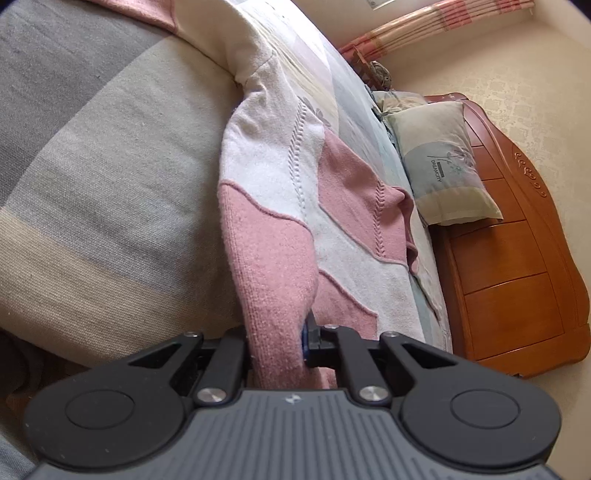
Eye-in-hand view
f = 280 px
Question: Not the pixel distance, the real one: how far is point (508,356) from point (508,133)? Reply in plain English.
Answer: That's roughly 50.4 in.

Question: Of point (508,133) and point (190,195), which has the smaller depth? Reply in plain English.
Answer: Point (190,195), by the look of it.

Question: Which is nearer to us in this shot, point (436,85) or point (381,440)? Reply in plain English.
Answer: Point (381,440) is nearer.

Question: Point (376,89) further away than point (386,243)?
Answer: Yes.

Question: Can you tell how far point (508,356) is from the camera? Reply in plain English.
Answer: 26.3 in, roughly.

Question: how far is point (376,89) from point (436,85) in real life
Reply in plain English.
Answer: About 22.9 in apart.

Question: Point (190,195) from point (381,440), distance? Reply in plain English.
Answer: It's about 7.5 in.

